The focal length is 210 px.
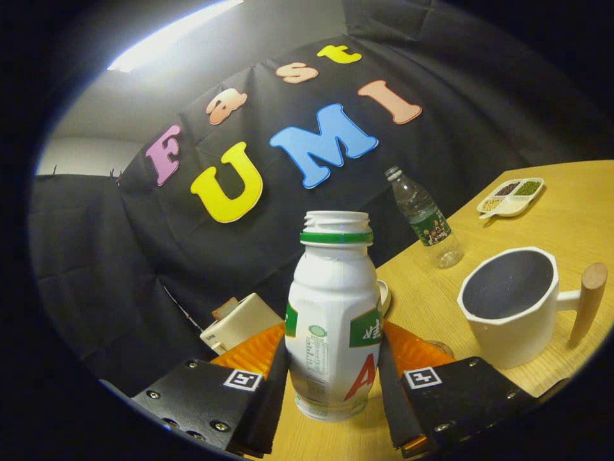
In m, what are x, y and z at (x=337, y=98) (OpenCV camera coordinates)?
(0.103, -0.644, 0.722)

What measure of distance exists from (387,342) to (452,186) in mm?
806

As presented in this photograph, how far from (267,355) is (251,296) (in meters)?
0.439

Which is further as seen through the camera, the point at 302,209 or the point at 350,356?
the point at 302,209

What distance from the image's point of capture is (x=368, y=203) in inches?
28.43

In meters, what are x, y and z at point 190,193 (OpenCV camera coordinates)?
(-0.531, -0.195, 0.837)

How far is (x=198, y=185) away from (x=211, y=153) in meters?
0.174

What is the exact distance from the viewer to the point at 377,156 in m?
0.710

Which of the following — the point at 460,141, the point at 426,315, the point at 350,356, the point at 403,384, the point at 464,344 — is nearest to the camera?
the point at 403,384

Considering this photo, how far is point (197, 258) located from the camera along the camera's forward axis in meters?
0.813

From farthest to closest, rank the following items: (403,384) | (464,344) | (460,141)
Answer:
(460,141) → (464,344) → (403,384)

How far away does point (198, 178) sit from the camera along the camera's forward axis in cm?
83.5

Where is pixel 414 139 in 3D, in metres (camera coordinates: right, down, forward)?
(0.402, -0.415, 0.672)

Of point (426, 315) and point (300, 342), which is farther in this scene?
point (426, 315)

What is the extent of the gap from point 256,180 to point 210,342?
658mm

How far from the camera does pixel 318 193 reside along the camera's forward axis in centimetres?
75.3

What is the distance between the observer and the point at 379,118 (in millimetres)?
694

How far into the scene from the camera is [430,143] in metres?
0.658

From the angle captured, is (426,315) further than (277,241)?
No

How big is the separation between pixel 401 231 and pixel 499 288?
24.89 inches

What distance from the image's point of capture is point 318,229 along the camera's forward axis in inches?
3.96

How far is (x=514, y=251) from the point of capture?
0.317 ft

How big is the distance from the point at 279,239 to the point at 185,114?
101.6 centimetres
